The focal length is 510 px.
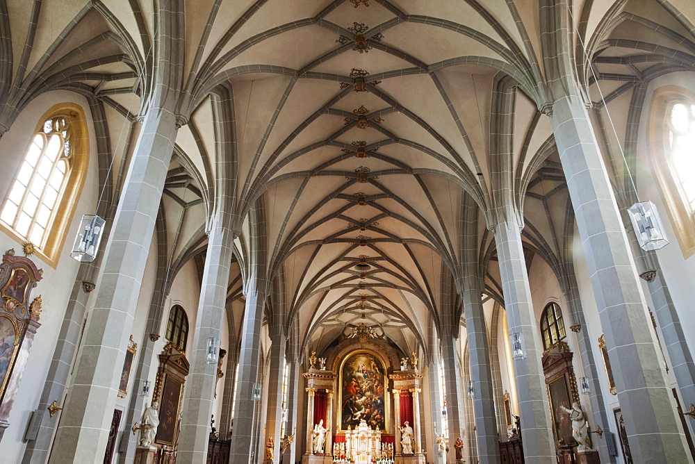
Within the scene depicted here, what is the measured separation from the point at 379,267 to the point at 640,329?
63.1 ft

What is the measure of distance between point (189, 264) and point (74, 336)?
345 inches

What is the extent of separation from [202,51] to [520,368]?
32.1ft

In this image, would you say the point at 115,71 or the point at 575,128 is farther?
the point at 115,71

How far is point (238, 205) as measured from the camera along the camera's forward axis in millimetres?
14383

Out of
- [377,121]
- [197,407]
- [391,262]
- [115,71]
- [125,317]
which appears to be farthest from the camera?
[391,262]

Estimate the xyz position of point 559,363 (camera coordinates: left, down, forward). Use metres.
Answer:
(-7.52, 4.66, 17.92)

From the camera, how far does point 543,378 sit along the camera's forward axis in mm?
11062

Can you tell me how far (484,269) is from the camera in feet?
58.5

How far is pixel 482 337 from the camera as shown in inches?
632

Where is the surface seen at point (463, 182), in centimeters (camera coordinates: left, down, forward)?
(-351, -150, 1528)

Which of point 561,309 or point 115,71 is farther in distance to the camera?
point 561,309

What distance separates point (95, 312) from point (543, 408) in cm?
889

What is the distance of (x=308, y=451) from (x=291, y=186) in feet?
62.5

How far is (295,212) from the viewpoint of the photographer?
19766 mm

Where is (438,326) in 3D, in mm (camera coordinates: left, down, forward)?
(-4204, 4332, 23281)

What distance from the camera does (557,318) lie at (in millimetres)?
18906

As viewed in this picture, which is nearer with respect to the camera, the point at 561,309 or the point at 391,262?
the point at 561,309

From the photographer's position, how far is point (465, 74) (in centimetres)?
1396

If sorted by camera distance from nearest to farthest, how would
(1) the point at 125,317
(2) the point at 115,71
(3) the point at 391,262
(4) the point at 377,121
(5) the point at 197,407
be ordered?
(1) the point at 125,317 → (5) the point at 197,407 → (2) the point at 115,71 → (4) the point at 377,121 → (3) the point at 391,262

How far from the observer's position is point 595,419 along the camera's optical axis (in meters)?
15.6

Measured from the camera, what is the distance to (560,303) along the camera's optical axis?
18547 mm

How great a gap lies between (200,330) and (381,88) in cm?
872
